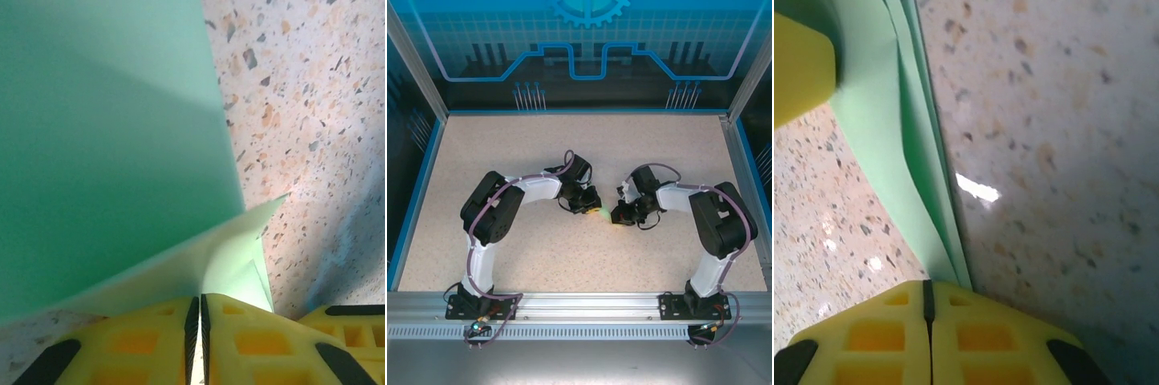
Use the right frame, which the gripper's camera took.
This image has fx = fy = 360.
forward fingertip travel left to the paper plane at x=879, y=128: 14 millimetres
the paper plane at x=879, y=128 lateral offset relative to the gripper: left by 13 millimetres
